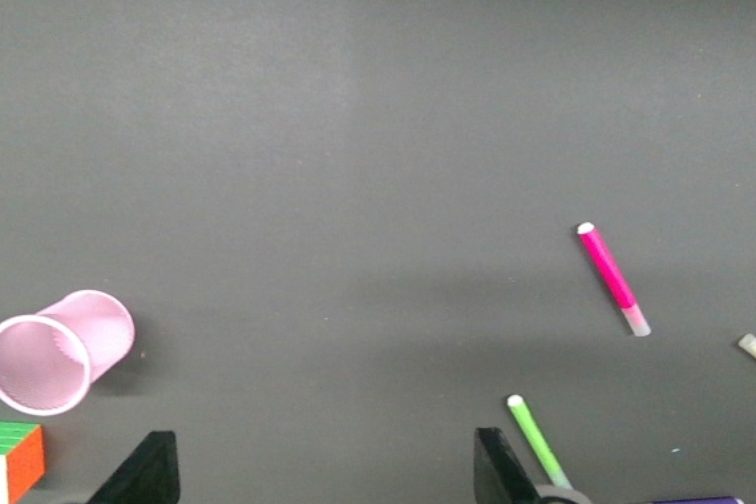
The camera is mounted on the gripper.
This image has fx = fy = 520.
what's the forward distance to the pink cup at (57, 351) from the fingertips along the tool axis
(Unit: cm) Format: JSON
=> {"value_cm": 33.3}
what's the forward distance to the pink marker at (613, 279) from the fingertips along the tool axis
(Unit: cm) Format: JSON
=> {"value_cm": 34.3}
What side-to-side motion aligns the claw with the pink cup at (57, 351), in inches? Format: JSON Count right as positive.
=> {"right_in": -11.3}
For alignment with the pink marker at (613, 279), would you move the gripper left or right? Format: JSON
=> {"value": "right"}
